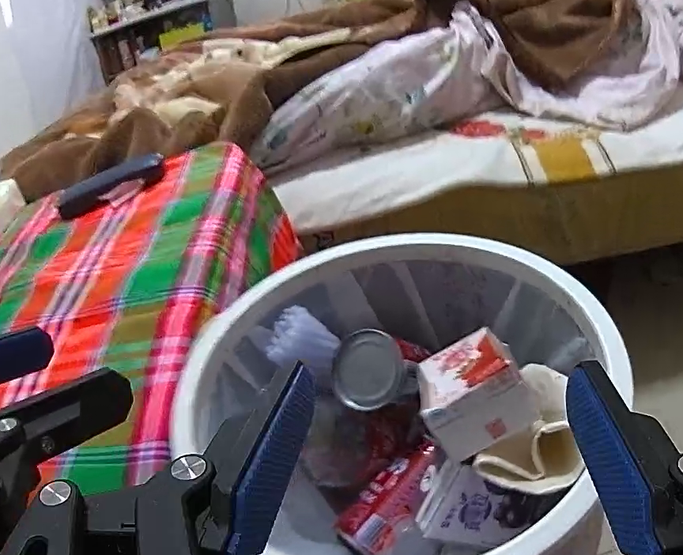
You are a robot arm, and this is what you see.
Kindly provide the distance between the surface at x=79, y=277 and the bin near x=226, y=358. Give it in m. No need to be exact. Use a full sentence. The straight-line distance between the surface at x=79, y=277 and the bin near x=226, y=358 is 0.21 metres.
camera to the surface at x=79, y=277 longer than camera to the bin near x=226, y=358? Yep
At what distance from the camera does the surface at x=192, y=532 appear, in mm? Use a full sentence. The surface at x=192, y=532 sits 69 millimetres from the camera.
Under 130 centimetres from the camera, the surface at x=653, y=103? Yep
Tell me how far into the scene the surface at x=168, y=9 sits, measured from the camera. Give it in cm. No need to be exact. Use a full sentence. Relative to the camera, the surface at x=168, y=9 sits at a depth of 209 centimetres.
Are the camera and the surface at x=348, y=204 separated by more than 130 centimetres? Nope
